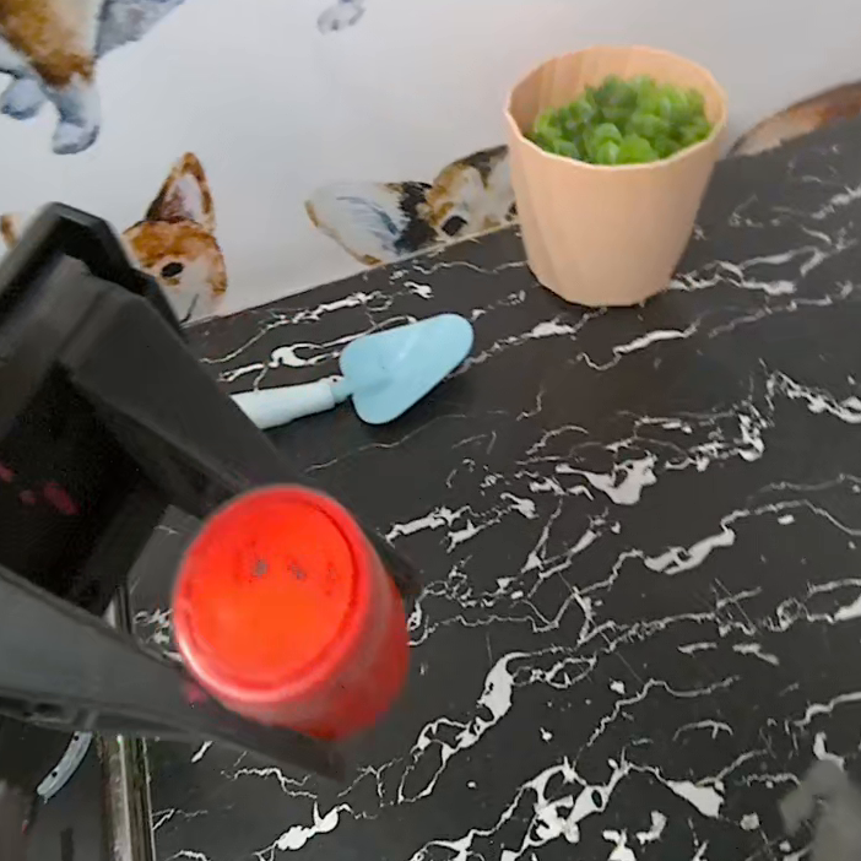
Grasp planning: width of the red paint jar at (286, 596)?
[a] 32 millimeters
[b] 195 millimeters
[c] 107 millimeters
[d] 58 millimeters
a
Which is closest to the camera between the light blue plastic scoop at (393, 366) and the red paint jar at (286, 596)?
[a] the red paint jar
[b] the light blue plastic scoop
a
